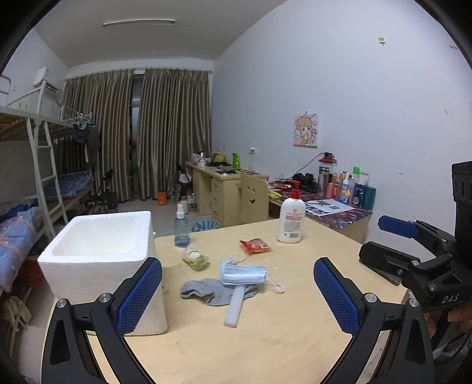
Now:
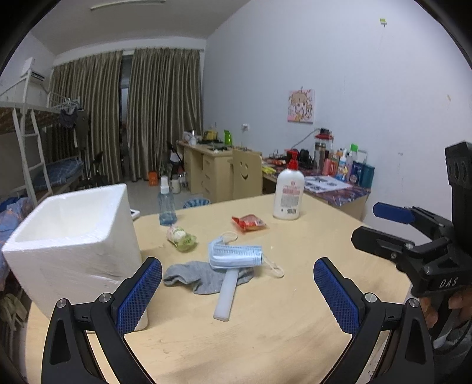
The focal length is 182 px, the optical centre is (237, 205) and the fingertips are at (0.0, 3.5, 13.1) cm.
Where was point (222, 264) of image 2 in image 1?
[231, 281]
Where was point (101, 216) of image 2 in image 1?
[132, 238]
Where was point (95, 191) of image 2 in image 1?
[123, 215]
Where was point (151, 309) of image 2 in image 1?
[170, 316]
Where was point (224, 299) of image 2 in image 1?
[232, 310]
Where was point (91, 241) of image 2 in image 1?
[131, 260]
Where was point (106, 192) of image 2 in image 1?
[133, 217]
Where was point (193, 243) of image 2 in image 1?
[206, 263]
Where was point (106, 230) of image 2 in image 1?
[143, 252]
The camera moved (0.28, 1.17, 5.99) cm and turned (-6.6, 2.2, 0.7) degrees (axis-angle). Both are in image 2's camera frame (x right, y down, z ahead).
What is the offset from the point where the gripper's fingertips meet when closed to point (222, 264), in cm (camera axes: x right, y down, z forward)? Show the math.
Match in image 1: (231, 281)
Lens distortion: small
Without the rotation = (231, 281) rotated by (6.6, -2.2, -0.7) degrees = (225, 258)
Disparity in y = 258 - 264 = -6 px, too small to triangulate
Depth ≈ 30.0 cm
Right of the camera ≈ -2.5 cm
Down from the camera ≈ 10.2 cm
From the fingertips = (right, down, depth) - fingertips = (-2.5, 10.2, 30.0) - (0.0, 3.5, 13.1) = (-2.5, 6.7, 16.9) cm
Between the fingers? no
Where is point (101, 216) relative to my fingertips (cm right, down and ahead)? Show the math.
Match in image 1: (132, 238)
Lens distortion: too large to triangulate
Depth ≈ 16.1 cm
Right of the camera ≈ -15.3 cm
Down from the camera ≈ 1.2 cm
From the fingertips = (right, down, depth) - fingertips = (-15.3, 1.2, 16.1) - (0.0, 3.5, 13.1) = (-15.3, -2.3, 3.0) cm
Between the fingers? no
